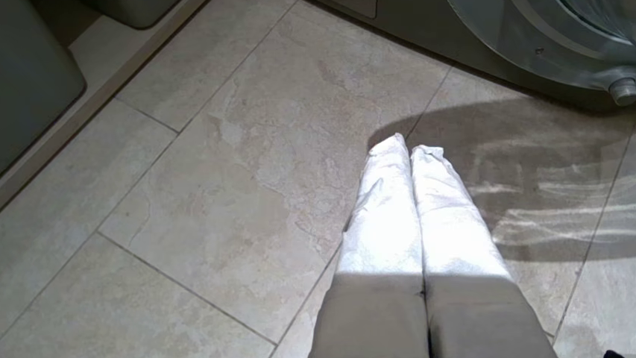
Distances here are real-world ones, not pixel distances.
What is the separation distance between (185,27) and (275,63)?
0.199 m

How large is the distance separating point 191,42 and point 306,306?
1.801 ft

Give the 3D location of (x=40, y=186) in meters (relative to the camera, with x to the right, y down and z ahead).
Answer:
(-0.444, 0.012, 0.821)

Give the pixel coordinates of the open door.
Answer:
(557, 4)

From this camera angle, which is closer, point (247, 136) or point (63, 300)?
point (63, 300)

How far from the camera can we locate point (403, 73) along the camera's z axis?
2.872ft

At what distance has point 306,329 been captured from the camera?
69.5cm

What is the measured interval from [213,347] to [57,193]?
36.8 centimetres

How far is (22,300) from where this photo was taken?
74.3 centimetres

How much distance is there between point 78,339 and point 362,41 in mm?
677

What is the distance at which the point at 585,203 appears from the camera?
0.737 metres

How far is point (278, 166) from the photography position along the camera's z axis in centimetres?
80.8

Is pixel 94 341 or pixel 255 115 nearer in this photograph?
pixel 94 341

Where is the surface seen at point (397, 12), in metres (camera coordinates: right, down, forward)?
(0.140, -0.290, 0.833)

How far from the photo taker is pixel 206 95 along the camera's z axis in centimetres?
88.2

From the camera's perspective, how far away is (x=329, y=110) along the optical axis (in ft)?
2.790

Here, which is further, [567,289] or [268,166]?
[268,166]

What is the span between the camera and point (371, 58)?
0.894m
